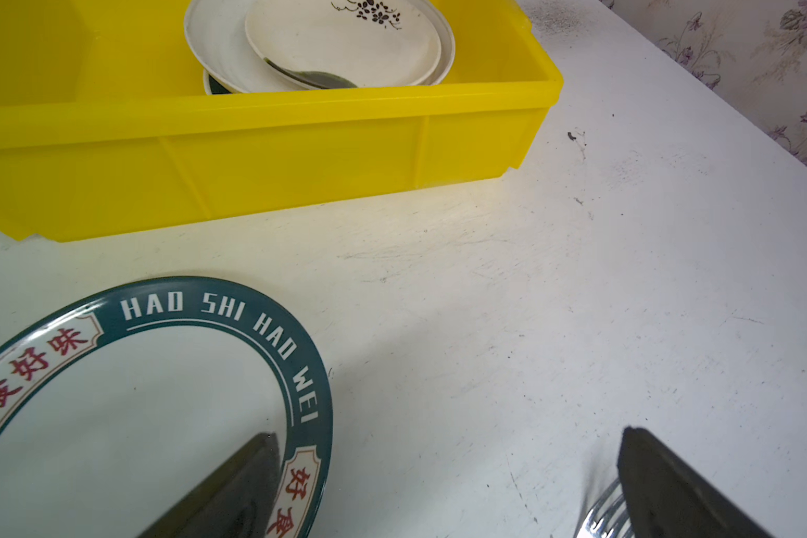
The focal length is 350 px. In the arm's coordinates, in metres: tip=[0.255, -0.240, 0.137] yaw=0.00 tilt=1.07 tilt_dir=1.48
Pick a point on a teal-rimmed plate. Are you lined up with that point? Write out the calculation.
Teal-rimmed plate: pixel (121, 402)
Where the gripper would land if lowered vertically: (410, 482)
Gap right in the image ≈ -0.158 m
Gap up in the image ≈ 0.034 m
Image right, in the arm's axes = (cos(yaw), sin(yaw)) = (cos(0.00), sin(0.00)) = (1.000, 0.000)
Image up, in the arm's axes = (-sin(yaw), cos(yaw)) = (0.000, 1.000)
Move = gap right × image right + gap up × image up = -0.158 × (1.000, 0.000) + 0.034 × (0.000, 1.000) = (-0.158, 0.034) m
New position = tip + move = (0.255, -0.240) + (-0.158, 0.034) = (0.097, -0.206) m
Length of the move = √((-0.158)² + 0.034²) = 0.162 m
Lined up (within 0.02 m)? 0.162 ≥ 0.02, so no
